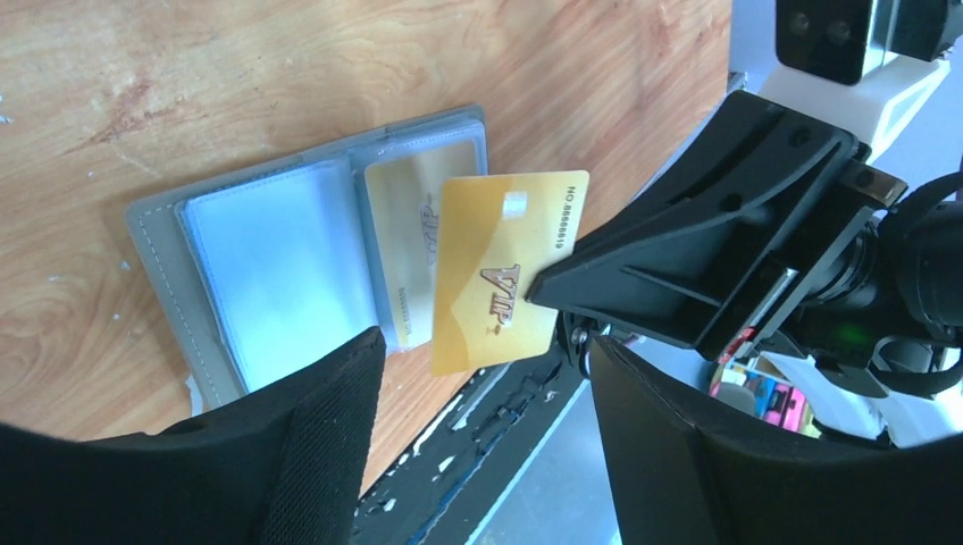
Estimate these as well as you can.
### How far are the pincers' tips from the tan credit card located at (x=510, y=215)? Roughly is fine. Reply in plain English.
It measures 0.04 metres.

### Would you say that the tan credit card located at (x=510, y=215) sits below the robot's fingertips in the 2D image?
No.

